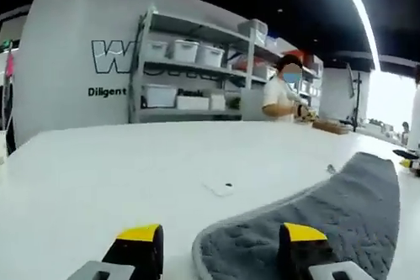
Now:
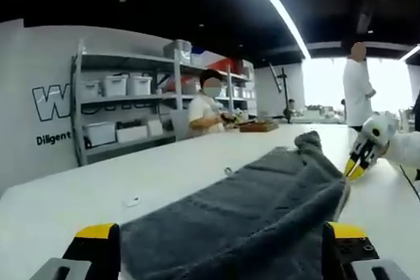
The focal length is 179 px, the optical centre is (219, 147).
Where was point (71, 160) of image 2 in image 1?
[122, 116]
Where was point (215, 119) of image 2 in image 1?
[290, 108]
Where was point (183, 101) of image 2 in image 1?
[253, 82]
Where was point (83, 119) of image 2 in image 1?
[144, 79]
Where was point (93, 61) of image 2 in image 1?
[163, 23]
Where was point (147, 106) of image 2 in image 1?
[213, 79]
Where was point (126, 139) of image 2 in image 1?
[185, 107]
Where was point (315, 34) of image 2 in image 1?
[388, 46]
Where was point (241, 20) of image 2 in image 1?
[319, 14]
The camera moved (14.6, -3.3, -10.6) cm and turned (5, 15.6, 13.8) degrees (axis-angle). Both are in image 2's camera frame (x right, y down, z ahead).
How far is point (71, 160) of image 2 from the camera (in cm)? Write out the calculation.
Match in image 1: (122, 116)
Lens distortion: too large to triangulate
Estimated depth ≈ 178.6 cm
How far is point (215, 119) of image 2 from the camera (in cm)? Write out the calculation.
Match in image 1: (290, 108)
Lens distortion: too large to triangulate
Estimated depth ≈ 159.3 cm
